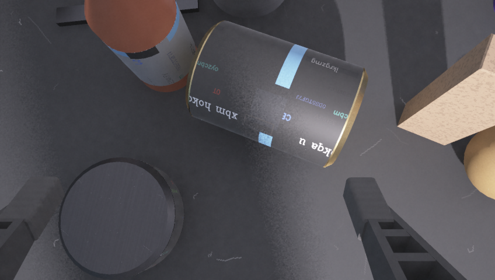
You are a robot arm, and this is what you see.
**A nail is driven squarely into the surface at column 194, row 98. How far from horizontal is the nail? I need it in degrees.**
Roughly 37 degrees

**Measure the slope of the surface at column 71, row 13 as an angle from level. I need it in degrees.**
Roughly 0 degrees

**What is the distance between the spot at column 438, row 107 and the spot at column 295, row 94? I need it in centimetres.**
Roughly 9.2 centimeters

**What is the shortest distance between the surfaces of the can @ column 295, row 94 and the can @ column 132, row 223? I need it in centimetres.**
Roughly 4.7 centimeters

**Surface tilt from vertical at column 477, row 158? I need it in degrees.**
Roughly 15 degrees

